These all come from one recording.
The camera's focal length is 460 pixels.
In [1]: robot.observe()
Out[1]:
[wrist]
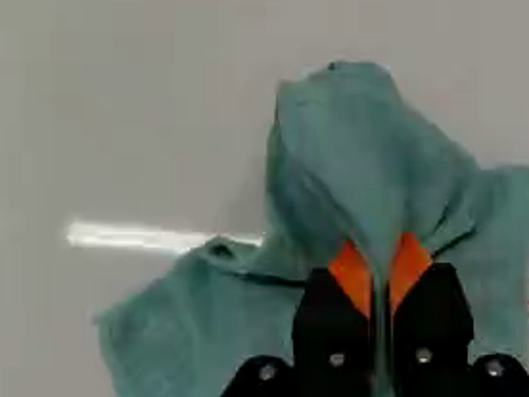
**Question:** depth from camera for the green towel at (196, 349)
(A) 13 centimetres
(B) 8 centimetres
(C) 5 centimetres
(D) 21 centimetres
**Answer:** D

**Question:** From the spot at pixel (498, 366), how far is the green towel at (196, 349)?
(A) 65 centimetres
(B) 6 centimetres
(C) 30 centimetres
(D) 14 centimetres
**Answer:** D

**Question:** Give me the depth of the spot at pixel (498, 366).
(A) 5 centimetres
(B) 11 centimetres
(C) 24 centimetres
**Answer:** B

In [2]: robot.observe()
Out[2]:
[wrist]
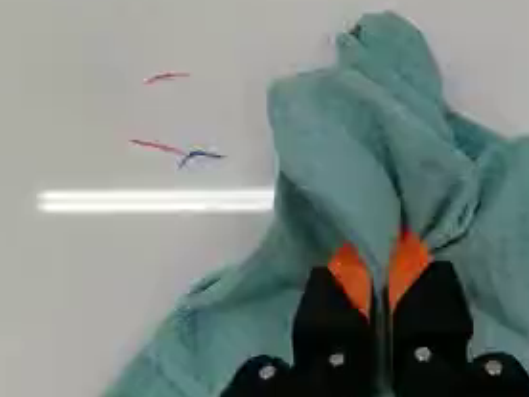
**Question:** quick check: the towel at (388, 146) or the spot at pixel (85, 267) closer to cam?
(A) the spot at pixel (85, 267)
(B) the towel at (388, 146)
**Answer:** B

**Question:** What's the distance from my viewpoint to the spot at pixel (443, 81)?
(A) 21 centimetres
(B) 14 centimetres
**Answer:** A

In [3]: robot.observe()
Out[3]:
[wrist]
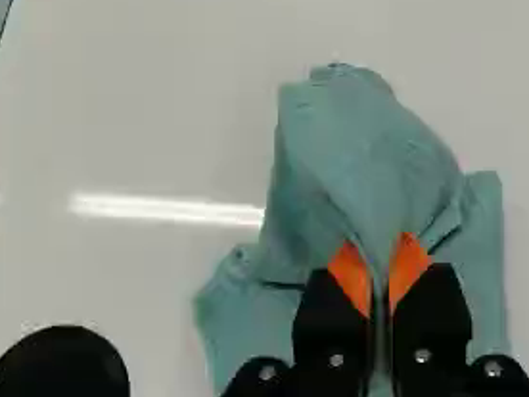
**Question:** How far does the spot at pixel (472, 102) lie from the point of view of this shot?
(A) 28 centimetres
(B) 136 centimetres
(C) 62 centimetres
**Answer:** A

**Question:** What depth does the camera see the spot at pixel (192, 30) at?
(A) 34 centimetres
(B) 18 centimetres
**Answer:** A

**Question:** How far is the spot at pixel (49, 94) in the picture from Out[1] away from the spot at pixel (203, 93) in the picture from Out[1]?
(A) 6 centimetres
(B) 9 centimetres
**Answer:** B

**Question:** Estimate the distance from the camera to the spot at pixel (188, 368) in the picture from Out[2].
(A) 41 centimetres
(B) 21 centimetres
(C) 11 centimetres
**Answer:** B

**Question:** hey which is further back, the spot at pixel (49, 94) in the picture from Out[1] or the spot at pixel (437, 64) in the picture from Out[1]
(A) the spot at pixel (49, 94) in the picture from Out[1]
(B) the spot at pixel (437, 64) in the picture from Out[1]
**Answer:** A

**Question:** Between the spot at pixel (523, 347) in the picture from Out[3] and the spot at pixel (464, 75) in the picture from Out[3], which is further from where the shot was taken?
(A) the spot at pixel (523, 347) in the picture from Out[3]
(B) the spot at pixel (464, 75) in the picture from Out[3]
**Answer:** B

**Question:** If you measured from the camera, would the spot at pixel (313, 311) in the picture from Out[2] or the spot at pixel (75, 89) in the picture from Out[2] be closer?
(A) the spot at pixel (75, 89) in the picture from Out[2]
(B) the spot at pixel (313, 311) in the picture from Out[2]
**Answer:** B

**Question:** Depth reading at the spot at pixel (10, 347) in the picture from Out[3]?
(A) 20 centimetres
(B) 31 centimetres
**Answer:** B

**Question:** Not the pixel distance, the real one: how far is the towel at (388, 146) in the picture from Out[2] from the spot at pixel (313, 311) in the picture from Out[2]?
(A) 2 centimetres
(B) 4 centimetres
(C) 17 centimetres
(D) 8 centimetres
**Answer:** D

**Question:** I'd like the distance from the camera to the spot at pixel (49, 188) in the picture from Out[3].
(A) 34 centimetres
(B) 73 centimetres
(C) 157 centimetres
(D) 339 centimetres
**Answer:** A

